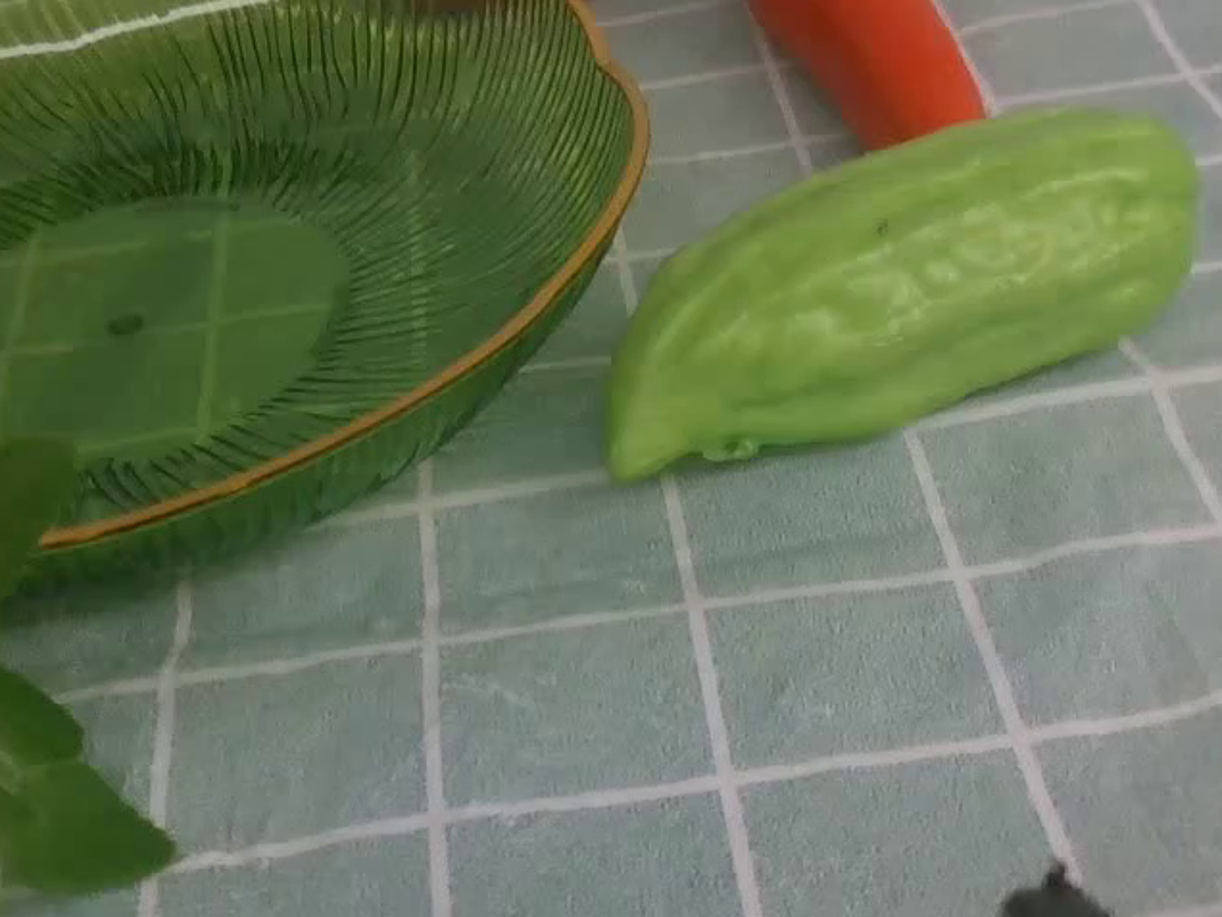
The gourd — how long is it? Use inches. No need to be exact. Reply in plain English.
Around 5 in, longest side.

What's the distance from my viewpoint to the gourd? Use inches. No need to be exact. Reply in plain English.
Looks like 12 in.

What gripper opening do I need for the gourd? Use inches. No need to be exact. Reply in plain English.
About 2 in across.

